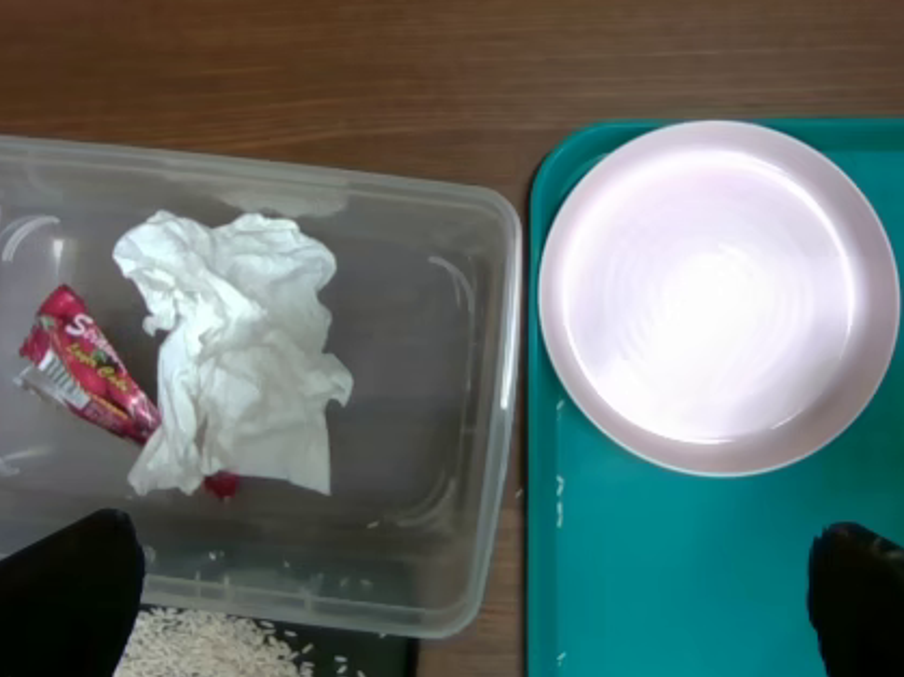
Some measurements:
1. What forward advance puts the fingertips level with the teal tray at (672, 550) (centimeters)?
20.6 centimeters
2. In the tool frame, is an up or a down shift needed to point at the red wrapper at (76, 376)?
down
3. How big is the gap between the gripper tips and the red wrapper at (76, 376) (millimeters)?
327 millimeters
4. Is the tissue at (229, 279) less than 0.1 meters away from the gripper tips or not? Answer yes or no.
no
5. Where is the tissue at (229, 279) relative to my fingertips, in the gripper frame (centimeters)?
left by 12.4 centimeters, then down by 7.2 centimeters, then forward by 24.8 centimeters
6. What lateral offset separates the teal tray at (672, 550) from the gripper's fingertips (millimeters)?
right by 103 millimeters
